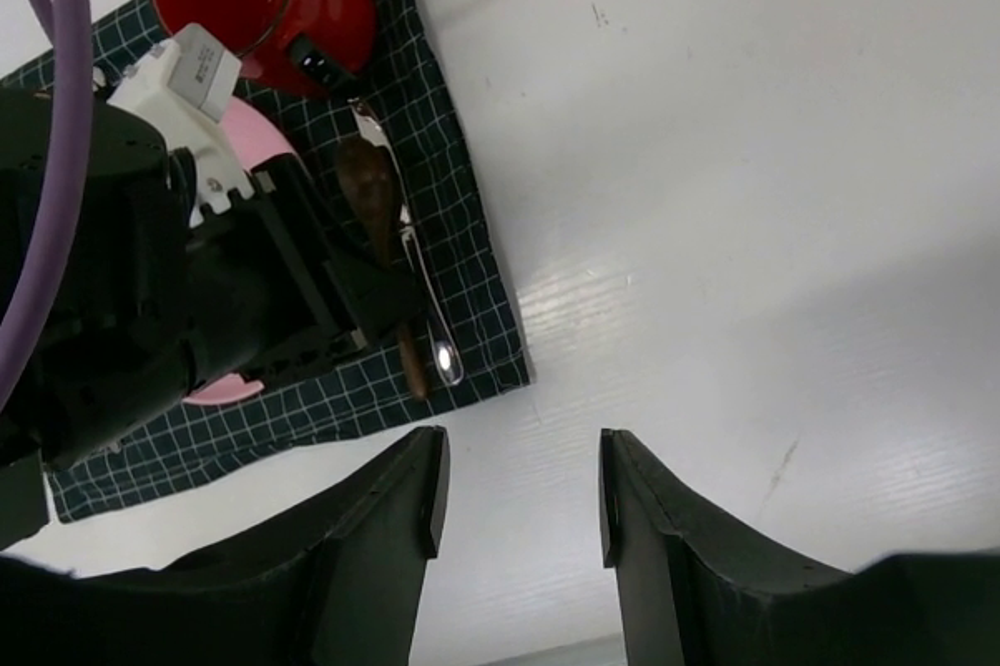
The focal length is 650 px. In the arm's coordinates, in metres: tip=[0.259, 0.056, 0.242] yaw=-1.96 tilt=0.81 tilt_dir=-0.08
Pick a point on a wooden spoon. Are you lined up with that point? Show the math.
Wooden spoon: pixel (362, 165)
Going straight down, the gripper lands at: (661, 353)
Error right in the image: about -0.172 m
Error up in the image: about 0.108 m
Image right, in the arm's axes = (cos(yaw), sin(yaw)) = (cos(-1.96), sin(-1.96)) = (-0.379, -0.925)
Image up, in the arm's axes = (-sin(yaw), cos(yaw)) = (0.925, -0.379)
Move = error right * image right + error up * image up = -0.172 * (-0.379, -0.925) + 0.108 * (0.925, -0.379) = (0.165, 0.118) m
Goal = tip + move = (0.259, 0.056) + (0.165, 0.118) = (0.424, 0.174) m
Length of the move = sqrt(0.165^2 + 0.118^2) = 0.203 m
Lined up (within 0.02 m)? 0.203 >= 0.02, so no
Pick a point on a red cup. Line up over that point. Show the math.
Red cup: pixel (296, 24)
Going straight down, the gripper lands at: (661, 353)
Error right in the image: about -0.166 m
Error up in the image: about 0.163 m
Image right, in the arm's axes = (cos(yaw), sin(yaw)) = (cos(-1.96), sin(-1.96)) = (-0.379, -0.925)
Image up, in the arm's axes = (-sin(yaw), cos(yaw)) = (0.925, -0.379)
Move = error right * image right + error up * image up = -0.166 * (-0.379, -0.925) + 0.163 * (0.925, -0.379) = (0.214, 0.092) m
Goal = tip + move = (0.259, 0.056) + (0.214, 0.092) = (0.473, 0.148) m
Length of the move = sqrt(0.214^2 + 0.092^2) = 0.233 m
Lined up already (within 0.02 m)? 0.233 >= 0.02, so no
